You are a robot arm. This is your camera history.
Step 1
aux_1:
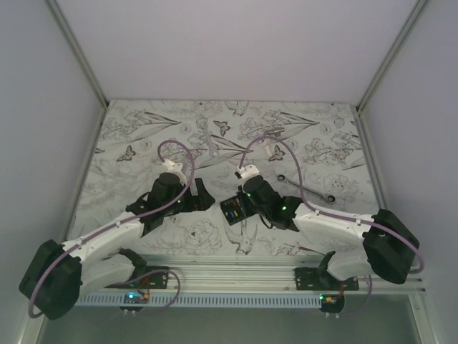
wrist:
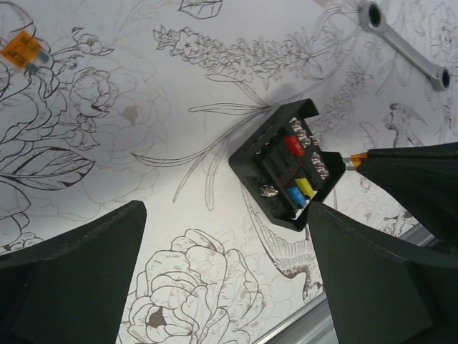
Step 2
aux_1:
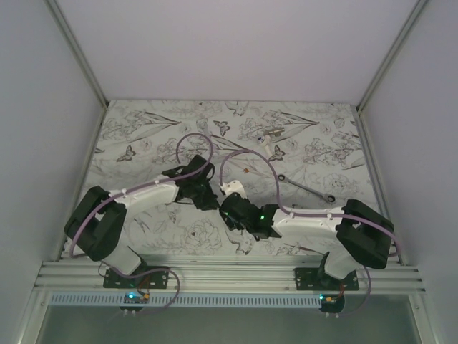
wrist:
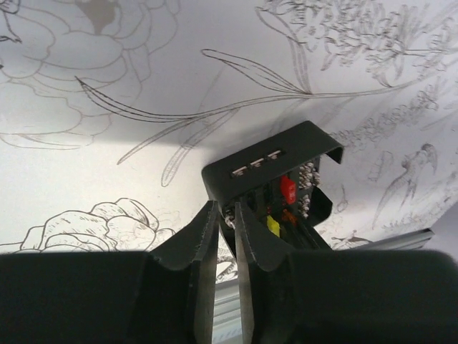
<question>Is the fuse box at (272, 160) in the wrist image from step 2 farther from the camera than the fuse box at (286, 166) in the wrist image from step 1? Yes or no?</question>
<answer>no</answer>
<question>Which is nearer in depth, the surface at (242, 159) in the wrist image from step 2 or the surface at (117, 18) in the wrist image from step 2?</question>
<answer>surface at (117, 18) in the wrist image from step 2</answer>
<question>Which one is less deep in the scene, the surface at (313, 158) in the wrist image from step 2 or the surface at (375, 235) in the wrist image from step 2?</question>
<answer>surface at (313, 158) in the wrist image from step 2</answer>
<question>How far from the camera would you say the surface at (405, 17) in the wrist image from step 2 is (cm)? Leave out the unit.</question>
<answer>17.8</answer>
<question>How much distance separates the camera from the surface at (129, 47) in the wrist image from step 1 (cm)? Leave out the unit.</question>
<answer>19.5</answer>
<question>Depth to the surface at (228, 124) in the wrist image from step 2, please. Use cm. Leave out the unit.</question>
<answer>16.7</answer>
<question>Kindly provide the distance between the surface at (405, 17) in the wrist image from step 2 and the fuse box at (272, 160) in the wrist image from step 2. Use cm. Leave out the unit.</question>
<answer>12.5</answer>
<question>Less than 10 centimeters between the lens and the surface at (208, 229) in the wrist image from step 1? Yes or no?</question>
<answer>no</answer>
